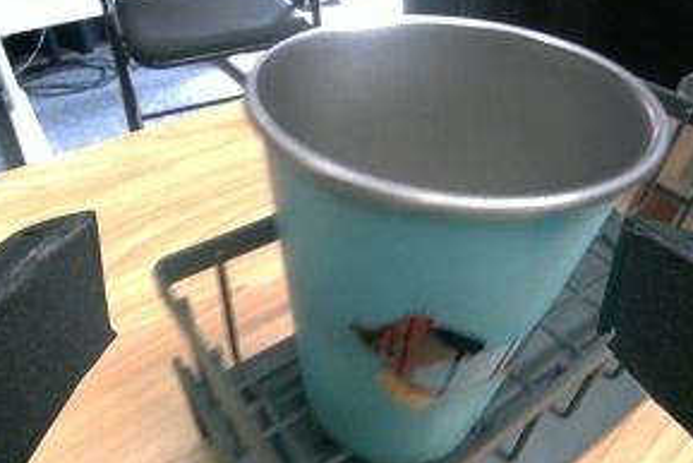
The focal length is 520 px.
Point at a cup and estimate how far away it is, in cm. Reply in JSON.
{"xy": [444, 291], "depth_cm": 10.0}
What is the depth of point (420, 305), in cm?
10.4
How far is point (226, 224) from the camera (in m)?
0.324
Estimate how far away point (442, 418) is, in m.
0.138
